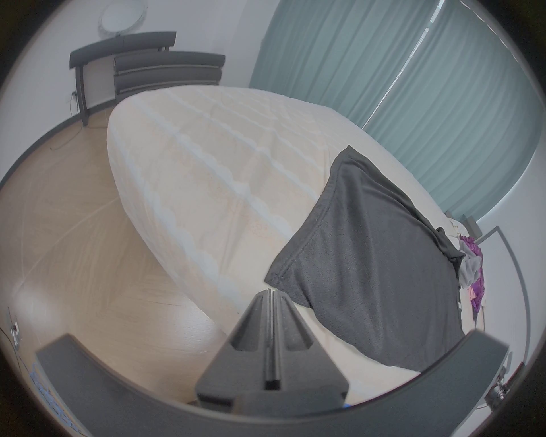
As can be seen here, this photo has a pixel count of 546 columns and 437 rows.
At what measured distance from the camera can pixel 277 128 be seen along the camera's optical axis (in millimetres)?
272

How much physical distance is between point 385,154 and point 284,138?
85.3 centimetres

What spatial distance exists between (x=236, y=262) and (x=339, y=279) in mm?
92

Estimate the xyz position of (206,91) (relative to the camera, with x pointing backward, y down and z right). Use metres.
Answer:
(-0.298, -0.344, -0.178)

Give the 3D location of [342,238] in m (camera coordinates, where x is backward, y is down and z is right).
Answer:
(-0.152, 0.022, 0.077)

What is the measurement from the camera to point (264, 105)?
35.2 centimetres

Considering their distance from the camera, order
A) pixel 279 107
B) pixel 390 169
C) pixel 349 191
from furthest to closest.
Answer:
1. pixel 390 169
2. pixel 279 107
3. pixel 349 191

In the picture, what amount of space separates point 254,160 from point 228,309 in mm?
168

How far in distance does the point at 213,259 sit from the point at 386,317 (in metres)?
0.18

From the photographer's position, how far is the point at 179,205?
120 millimetres

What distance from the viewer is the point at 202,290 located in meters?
0.11

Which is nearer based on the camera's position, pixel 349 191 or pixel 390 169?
pixel 349 191

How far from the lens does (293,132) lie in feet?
0.94

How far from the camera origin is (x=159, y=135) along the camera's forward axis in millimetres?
152

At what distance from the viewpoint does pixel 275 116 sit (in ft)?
1.04

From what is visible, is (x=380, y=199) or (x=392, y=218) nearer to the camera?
(x=392, y=218)

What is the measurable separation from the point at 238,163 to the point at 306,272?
140mm

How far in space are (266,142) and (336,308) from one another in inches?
9.23

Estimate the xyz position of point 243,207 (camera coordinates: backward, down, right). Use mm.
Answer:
(-139, -11, -28)

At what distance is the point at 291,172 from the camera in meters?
0.19

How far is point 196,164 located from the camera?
5.76 inches

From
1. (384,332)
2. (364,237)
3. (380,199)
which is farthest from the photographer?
(380,199)

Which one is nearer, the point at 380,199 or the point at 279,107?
the point at 380,199
